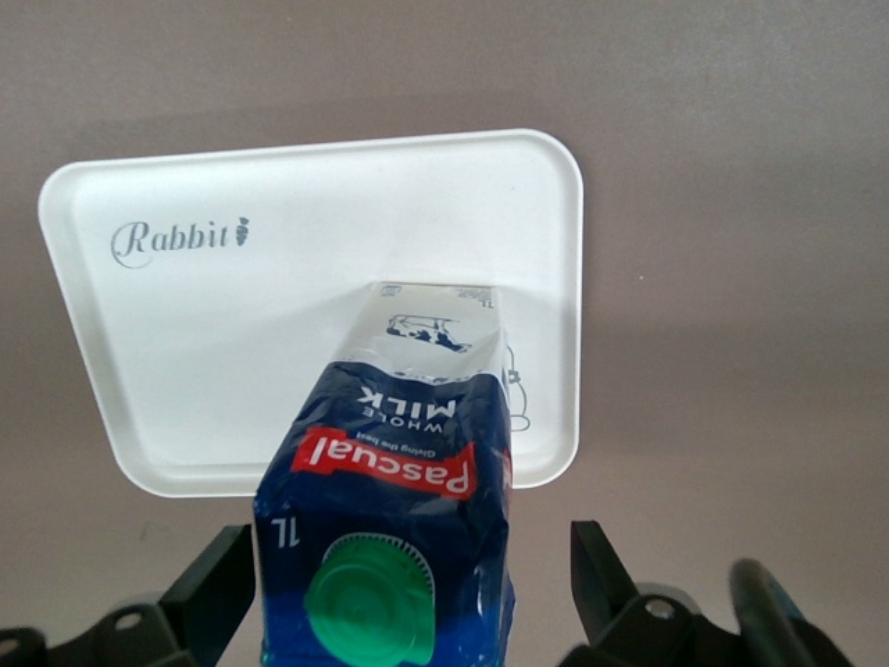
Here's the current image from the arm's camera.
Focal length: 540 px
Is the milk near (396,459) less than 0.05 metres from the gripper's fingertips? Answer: yes
